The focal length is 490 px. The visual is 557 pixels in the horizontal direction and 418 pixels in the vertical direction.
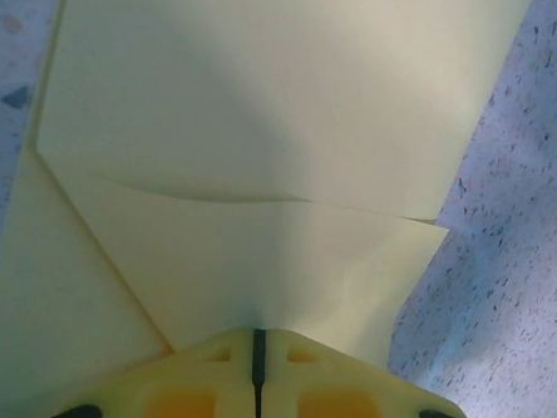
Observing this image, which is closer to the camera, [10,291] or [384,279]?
[10,291]

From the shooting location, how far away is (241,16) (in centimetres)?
6.6

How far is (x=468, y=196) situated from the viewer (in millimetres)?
133

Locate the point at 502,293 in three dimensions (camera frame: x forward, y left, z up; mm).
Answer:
(179, -79, -29)

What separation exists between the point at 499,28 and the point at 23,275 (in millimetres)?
109

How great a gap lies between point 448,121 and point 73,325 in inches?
3.47

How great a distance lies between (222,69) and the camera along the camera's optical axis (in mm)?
67

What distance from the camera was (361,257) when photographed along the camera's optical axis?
110mm

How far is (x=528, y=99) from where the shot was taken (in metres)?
0.134

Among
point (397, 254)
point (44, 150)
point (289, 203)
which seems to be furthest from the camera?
point (397, 254)

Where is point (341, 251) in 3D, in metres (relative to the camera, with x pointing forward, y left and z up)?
(0.104, -0.013, -0.009)

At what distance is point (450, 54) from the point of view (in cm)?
10.2

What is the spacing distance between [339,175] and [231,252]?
0.026m

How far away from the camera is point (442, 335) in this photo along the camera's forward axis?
0.516 feet

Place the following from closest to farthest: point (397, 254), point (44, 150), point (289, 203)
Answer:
point (44, 150)
point (289, 203)
point (397, 254)

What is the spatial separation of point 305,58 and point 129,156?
32 mm

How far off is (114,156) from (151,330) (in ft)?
0.102

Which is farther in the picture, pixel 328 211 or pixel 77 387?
pixel 328 211

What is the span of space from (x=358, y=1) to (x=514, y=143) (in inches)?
3.20

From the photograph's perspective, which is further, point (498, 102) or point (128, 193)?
point (498, 102)

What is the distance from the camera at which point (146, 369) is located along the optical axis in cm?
7.4

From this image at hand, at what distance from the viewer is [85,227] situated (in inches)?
2.50

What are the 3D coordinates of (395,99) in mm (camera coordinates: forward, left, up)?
(96, -23, 22)
